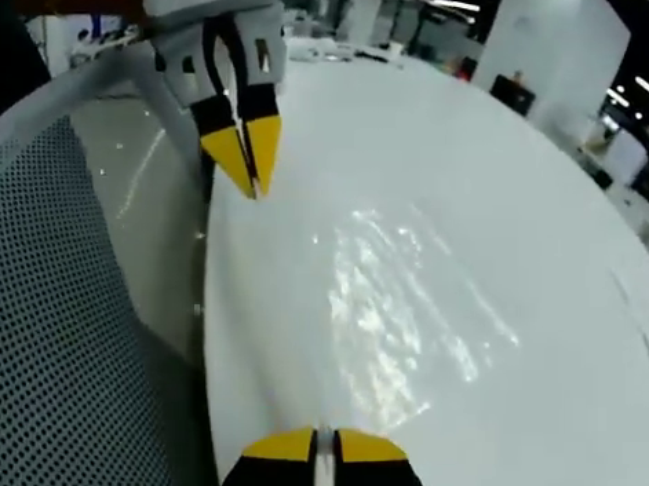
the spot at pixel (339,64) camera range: 817 millimeters.
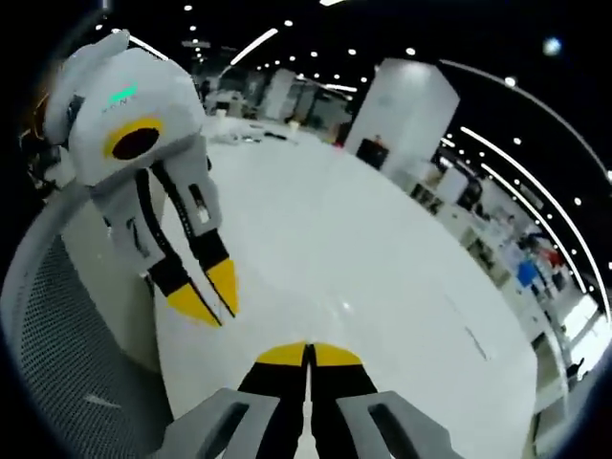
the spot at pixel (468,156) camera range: 3501 millimeters.
